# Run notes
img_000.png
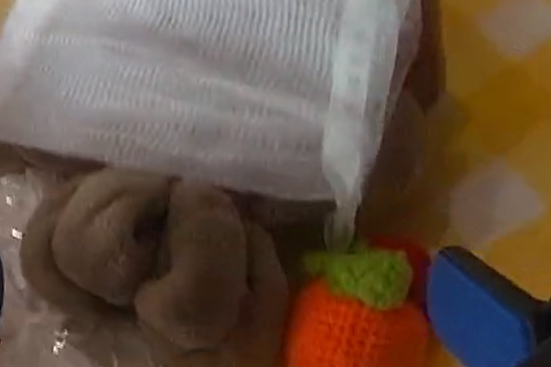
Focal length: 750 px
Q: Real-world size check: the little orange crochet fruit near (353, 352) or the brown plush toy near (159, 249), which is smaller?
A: the little orange crochet fruit
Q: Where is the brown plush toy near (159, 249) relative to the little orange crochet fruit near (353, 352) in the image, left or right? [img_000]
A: left
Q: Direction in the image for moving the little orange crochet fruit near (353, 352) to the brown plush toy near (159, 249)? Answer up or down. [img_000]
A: up
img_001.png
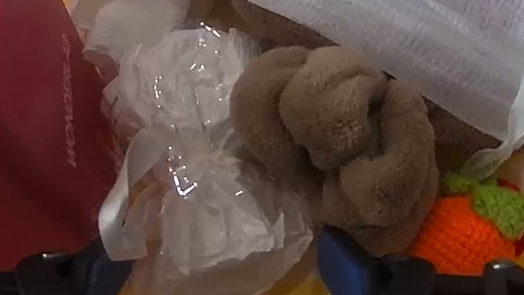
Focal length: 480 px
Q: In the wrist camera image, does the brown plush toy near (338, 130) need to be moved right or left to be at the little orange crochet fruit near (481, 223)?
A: right
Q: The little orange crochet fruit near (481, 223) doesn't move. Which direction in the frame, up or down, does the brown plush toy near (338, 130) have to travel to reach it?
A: down
